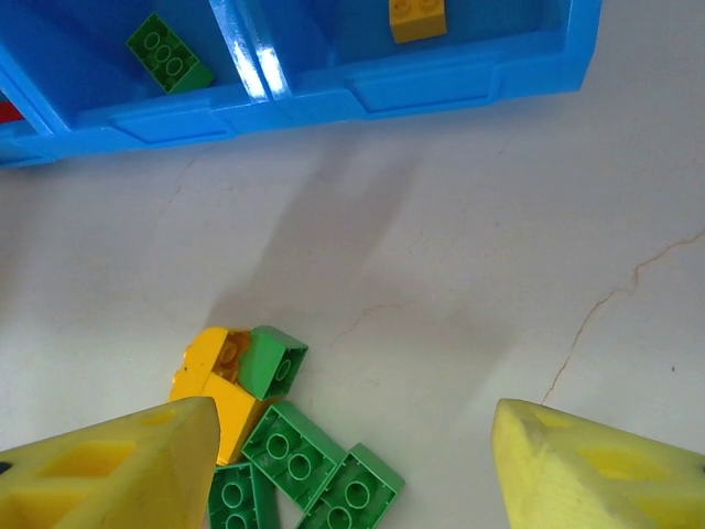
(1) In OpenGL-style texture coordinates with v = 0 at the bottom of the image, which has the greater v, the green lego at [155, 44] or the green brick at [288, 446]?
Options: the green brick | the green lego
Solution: the green lego
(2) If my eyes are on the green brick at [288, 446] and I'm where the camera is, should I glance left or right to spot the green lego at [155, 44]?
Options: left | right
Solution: left
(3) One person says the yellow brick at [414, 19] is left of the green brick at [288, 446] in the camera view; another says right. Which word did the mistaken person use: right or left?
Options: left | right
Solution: left
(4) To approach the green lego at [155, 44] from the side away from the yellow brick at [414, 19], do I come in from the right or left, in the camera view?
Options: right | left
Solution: left
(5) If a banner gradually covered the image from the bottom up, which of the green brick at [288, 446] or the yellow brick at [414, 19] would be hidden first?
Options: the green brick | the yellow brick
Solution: the green brick
